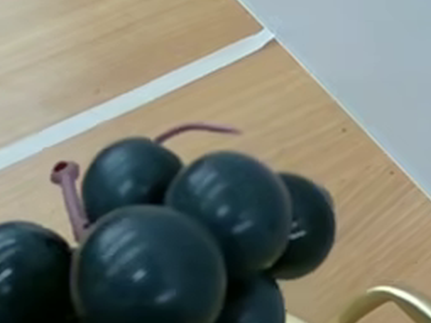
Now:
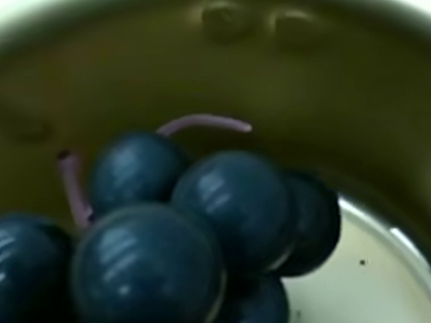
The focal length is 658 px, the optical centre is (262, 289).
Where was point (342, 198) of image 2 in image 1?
out of view
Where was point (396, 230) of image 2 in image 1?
out of view
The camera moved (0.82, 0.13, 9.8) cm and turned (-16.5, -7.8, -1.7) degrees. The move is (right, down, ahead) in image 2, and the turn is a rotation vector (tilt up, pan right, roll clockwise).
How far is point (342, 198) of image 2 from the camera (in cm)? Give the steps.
In image 1: out of view, so can't triangulate
Depth by eye ≈ 17.1 cm
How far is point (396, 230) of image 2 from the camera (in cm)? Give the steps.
In image 1: out of view, so can't triangulate
Depth by eye ≈ 16.9 cm
